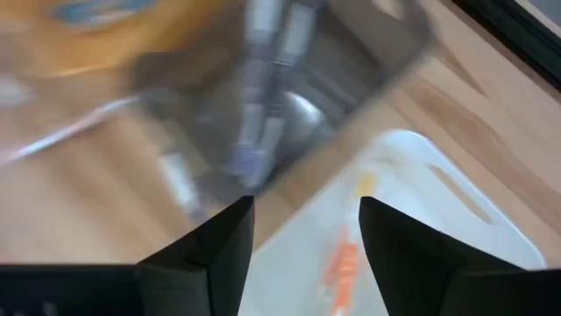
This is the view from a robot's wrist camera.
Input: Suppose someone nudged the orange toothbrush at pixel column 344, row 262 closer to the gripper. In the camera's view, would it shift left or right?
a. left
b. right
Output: a. left
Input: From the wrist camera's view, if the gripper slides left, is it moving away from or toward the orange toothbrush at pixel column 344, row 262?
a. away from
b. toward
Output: a. away from
